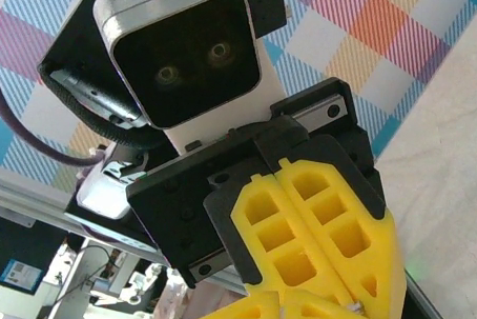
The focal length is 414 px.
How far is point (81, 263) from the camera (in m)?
0.942
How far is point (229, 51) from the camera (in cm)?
13.2
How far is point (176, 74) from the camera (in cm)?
13.1
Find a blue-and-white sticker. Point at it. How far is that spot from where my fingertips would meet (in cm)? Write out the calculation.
Where the fingertips would meet: pixel (280, 312), depth ≈ 9.3 cm
Blue-and-white sticker: pixel (19, 274), depth ≈ 84.6 cm
Ahead = object depth - fingertip depth = 84.6 - 9.3 = 75.3 cm
Right of the fingertips ≈ -52.9 cm
Down from the fingertips ≈ 20.6 cm
Distance = √(ahead² + right² + down²) = √(75.3² + (-52.9)² + 20.6²) = 94.3 cm
